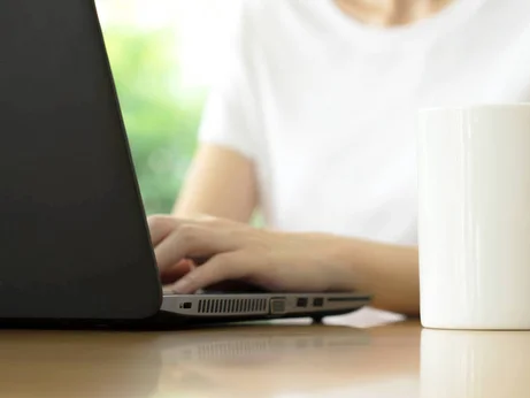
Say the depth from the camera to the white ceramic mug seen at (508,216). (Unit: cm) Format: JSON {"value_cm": 72.1}
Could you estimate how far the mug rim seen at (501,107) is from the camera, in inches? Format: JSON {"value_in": 28.3}
